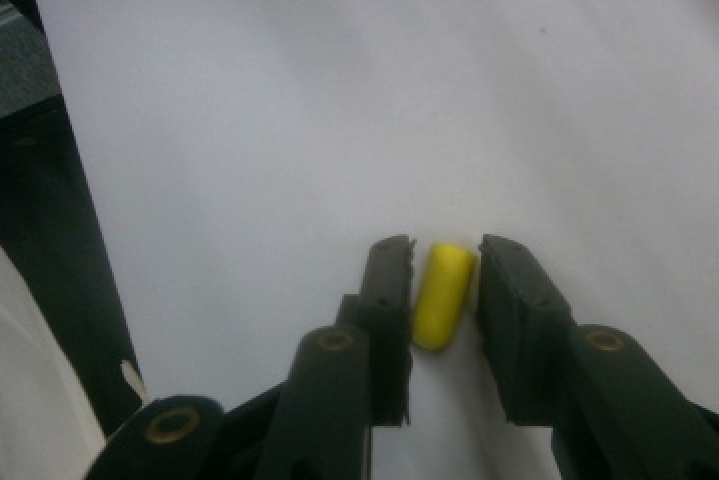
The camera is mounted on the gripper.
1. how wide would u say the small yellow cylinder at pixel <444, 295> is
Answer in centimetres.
approx. 1.1 cm
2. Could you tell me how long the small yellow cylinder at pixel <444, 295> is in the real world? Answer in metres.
approx. 0.025 m
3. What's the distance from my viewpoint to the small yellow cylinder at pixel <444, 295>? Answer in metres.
approx. 0.100 m
